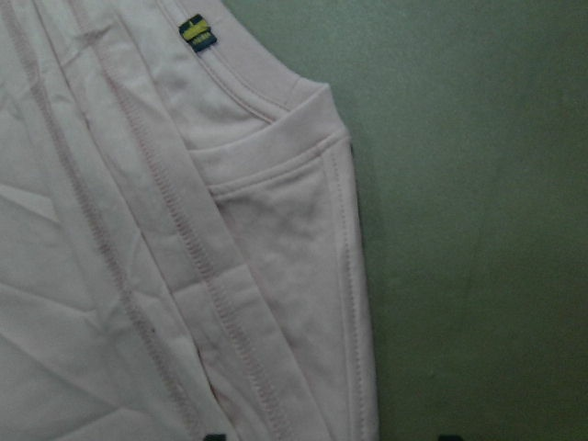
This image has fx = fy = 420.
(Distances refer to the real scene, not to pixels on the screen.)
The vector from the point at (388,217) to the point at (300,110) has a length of 54 millimetres.
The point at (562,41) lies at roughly 153 millimetres from the camera.
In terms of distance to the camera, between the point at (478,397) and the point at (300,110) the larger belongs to the point at (300,110).
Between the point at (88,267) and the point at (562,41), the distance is 203 millimetres.
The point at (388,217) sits 156 millimetres from the camera.
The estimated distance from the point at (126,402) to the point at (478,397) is 130 millimetres.
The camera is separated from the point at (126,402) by 166 millimetres.
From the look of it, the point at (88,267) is 177 millimetres from the camera.
